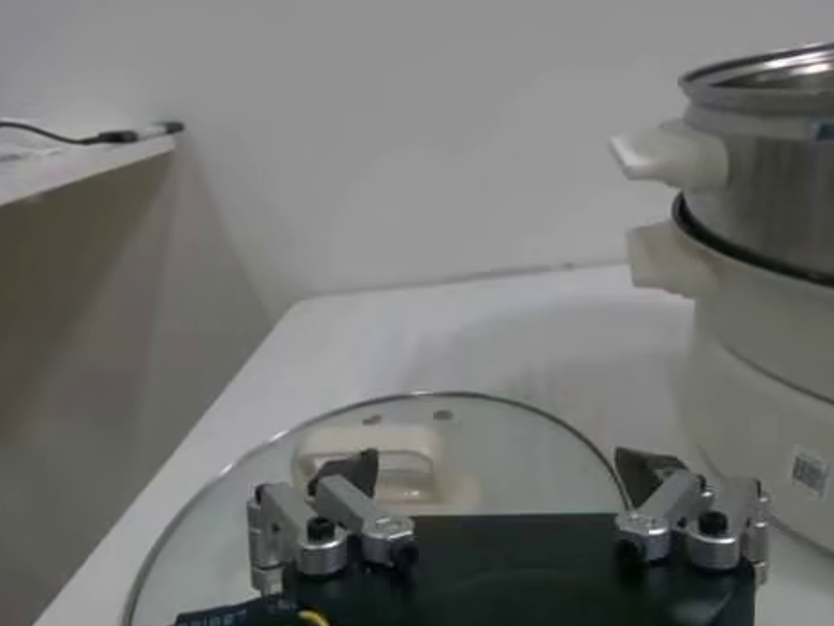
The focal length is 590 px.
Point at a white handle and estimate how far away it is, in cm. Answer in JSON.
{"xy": [671, 155], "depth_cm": 27.0}
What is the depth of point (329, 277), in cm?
70.2
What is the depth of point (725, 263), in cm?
27.4
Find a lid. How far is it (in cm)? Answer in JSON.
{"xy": [480, 454], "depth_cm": 39.0}
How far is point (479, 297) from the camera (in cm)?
63.7
